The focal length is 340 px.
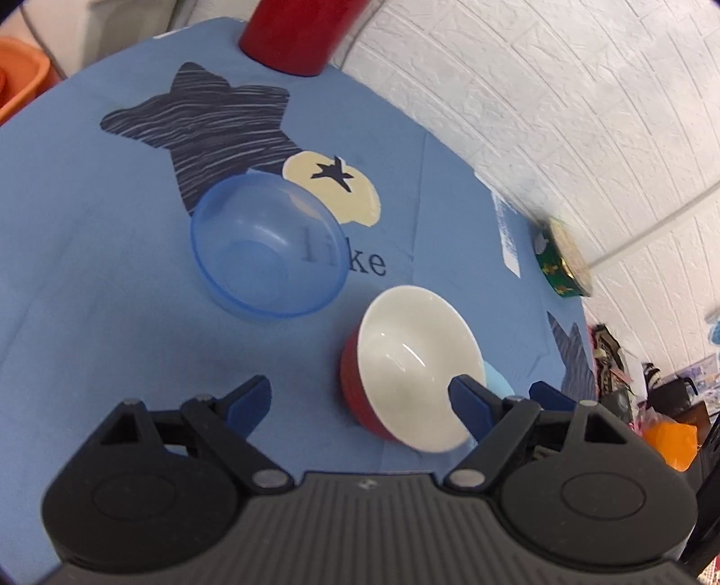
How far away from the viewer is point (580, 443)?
67 mm

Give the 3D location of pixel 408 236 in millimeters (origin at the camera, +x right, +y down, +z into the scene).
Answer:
(38, -65, 347)

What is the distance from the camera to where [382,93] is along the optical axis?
0.483 m

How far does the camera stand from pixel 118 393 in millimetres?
141

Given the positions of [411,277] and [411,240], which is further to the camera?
[411,240]

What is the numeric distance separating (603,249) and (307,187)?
0.670 meters

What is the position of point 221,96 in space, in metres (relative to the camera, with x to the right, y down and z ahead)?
(-0.158, -0.211, 0.278)

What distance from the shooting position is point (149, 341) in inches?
6.47

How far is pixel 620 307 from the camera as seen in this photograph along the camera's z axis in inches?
29.37

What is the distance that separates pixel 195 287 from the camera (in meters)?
0.196

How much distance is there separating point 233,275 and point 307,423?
0.110 meters

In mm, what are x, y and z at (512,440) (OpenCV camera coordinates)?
(35, 35, 73)

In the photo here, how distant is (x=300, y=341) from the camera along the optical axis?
22.6 cm

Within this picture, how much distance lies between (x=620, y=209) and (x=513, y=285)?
1.190 ft

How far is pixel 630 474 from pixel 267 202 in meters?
0.242

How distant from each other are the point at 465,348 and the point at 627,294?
2.509 feet

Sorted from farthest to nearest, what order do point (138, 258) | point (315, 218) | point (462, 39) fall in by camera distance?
point (462, 39), point (315, 218), point (138, 258)

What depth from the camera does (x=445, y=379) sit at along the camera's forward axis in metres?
0.248

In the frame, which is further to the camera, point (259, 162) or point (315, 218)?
point (259, 162)

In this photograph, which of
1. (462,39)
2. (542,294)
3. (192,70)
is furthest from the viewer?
(542,294)

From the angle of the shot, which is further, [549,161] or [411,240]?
[549,161]

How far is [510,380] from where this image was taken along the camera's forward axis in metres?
0.349

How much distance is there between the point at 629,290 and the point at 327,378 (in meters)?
0.848
